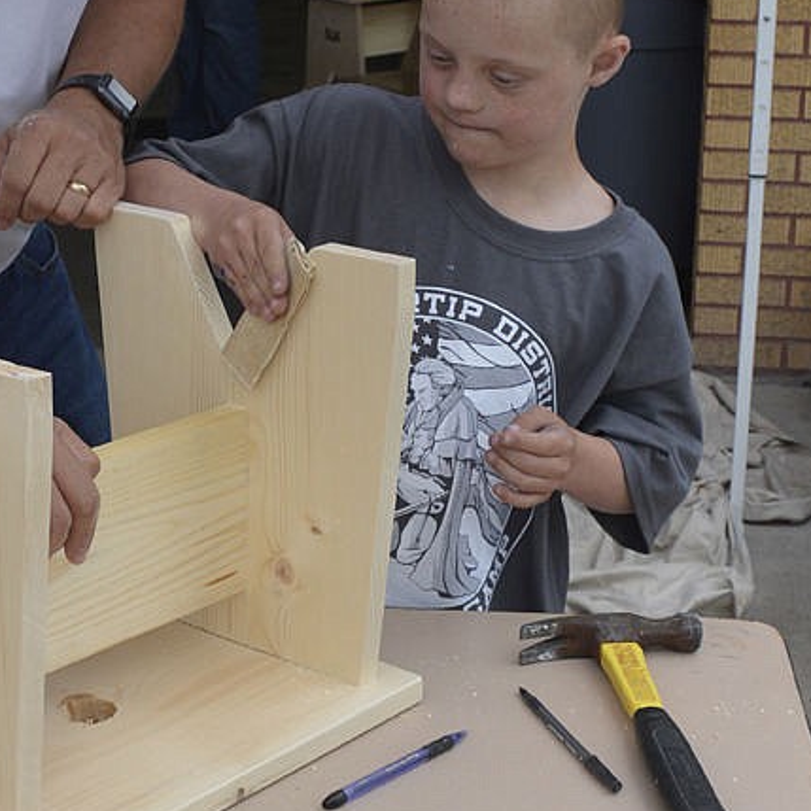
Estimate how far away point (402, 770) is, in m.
1.62
